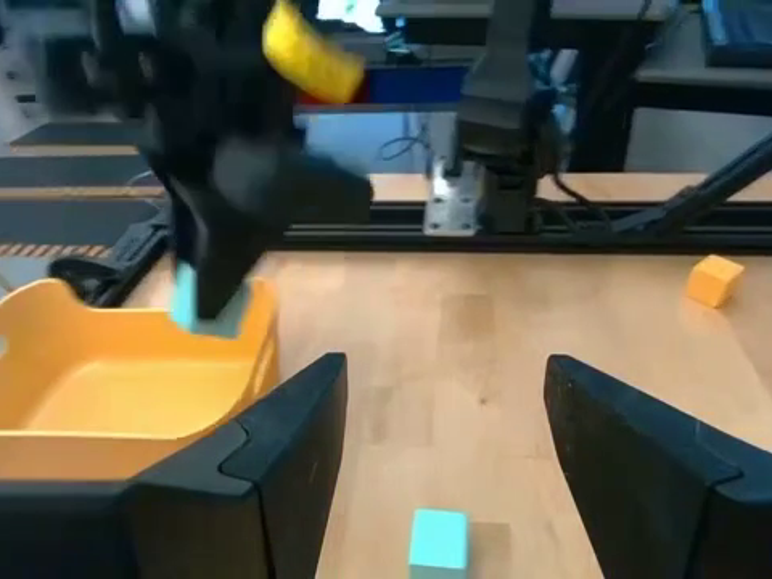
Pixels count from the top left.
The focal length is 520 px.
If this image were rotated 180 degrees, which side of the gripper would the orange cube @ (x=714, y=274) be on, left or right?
left
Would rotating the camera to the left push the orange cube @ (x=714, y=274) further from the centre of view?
yes
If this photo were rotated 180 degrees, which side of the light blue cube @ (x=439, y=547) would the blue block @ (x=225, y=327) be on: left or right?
right
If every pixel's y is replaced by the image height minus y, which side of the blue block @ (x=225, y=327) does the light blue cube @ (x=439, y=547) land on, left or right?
right
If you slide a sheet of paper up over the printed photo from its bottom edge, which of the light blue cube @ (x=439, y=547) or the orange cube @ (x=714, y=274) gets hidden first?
the light blue cube
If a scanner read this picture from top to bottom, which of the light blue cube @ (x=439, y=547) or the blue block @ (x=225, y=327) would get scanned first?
the blue block
